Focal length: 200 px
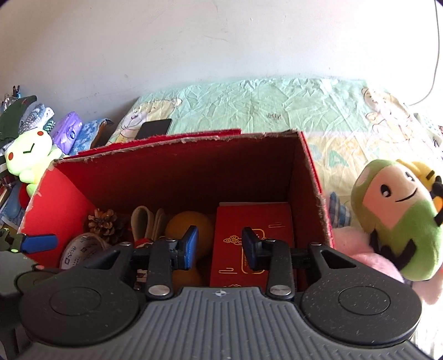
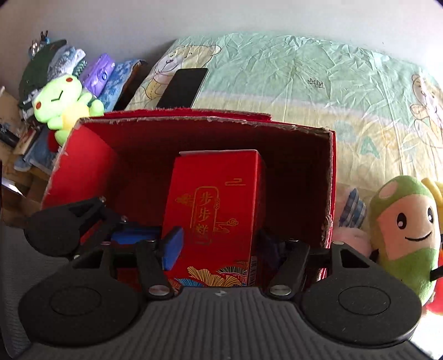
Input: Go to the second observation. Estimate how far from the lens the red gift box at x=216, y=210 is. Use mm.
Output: Roughly 122 millimeters.
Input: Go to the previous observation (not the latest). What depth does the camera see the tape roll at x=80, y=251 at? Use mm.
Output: Roughly 215 millimeters.
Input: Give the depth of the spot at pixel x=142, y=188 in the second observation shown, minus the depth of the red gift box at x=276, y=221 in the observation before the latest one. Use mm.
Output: 96 millimeters.
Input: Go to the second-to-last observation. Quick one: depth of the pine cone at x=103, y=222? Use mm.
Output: Roughly 241 millimeters.
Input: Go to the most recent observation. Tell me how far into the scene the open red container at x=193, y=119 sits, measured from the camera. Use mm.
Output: Roughly 170 millimeters.
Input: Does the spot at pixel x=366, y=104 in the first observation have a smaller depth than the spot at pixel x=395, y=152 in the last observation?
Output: No.
